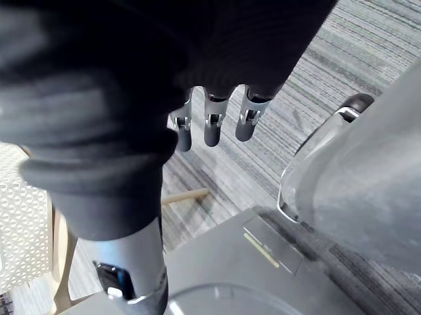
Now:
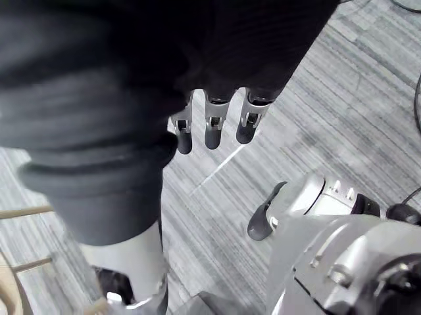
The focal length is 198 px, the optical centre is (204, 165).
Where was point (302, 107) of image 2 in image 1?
out of view
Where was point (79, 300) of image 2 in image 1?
hidden
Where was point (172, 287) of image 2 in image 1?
[224, 205]
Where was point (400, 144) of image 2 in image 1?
out of view
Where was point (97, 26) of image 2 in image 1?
on the gripper
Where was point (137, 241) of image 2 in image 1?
on the gripper
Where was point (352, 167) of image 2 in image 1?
out of view
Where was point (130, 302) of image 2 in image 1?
on the gripper
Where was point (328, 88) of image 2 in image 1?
out of view
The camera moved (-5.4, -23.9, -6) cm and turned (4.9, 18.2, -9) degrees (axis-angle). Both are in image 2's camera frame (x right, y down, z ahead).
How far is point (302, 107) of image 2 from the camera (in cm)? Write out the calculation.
Same point in image 1: out of view, so can't triangulate
Depth ≈ 57.4 cm
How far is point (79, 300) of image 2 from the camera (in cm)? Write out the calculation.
Same point in image 1: hidden, so can't triangulate
Depth ≈ 80.3 cm
